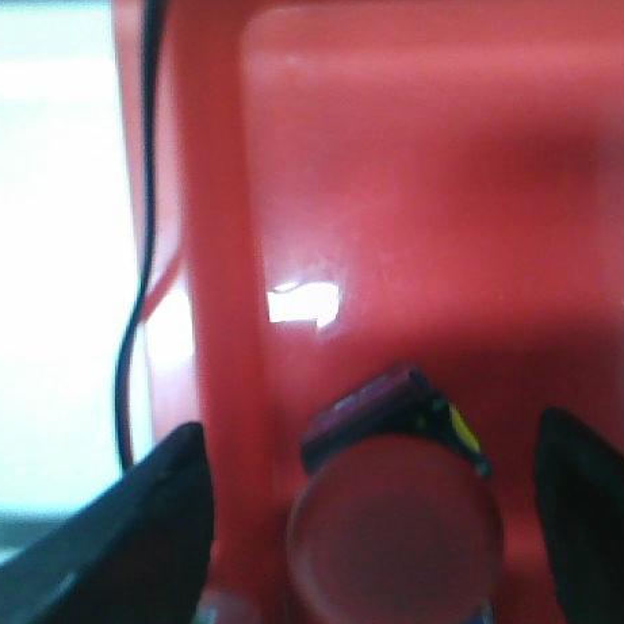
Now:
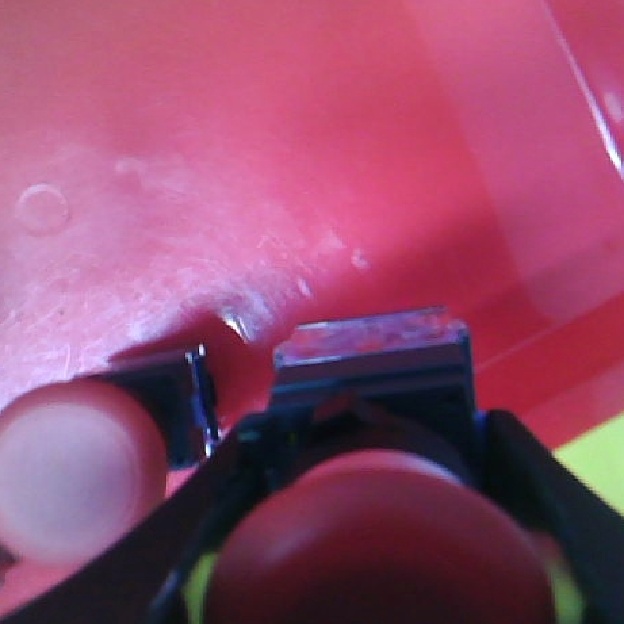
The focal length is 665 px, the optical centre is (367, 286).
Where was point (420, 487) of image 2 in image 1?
moved
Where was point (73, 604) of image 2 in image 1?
on the gripper
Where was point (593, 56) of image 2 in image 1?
out of view
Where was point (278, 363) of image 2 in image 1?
moved
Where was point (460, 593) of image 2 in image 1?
moved
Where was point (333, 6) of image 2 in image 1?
out of view
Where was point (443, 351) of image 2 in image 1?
moved
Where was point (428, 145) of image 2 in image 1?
out of view
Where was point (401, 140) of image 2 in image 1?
out of view
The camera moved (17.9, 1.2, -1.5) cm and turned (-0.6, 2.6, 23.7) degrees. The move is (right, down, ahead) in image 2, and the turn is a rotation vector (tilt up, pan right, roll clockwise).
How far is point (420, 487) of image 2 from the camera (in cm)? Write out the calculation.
Match in image 1: it moved, so can't triangulate
Depth by eye ≈ 7.1 cm
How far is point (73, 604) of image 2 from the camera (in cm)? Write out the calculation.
Match in image 1: it moves with the camera, so can't triangulate
Depth by eye ≈ 6.5 cm
